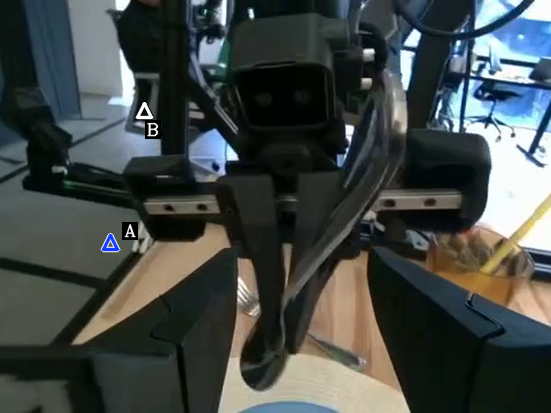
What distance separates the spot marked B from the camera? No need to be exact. The z-distance from the camera to the spot marked B is 210 centimetres.
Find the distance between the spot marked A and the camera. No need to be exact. From the viewpoint of this photo, the spot marked A is 55 centimetres away.
